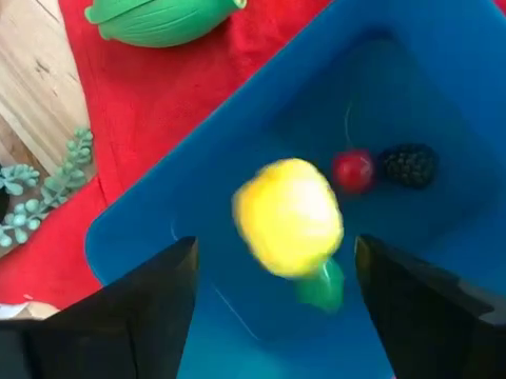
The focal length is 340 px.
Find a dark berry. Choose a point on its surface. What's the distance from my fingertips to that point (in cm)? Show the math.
Where the fingertips would meet: at (282, 248), depth ≈ 10.9 cm
Dark berry: at (411, 164), depth ≈ 16.8 cm
Ahead = object depth − fingertip depth = 16.8 − 10.9 = 5.9 cm
Right of the fingertips ≈ 6.9 cm
Down from the fingertips ≈ -3.1 cm
Distance = √(ahead² + right² + down²) = √(5.9² + 6.9² + (-3.1)²) = 9.6 cm
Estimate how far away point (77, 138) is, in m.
0.23
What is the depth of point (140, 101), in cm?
21.1
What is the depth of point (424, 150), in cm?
17.1
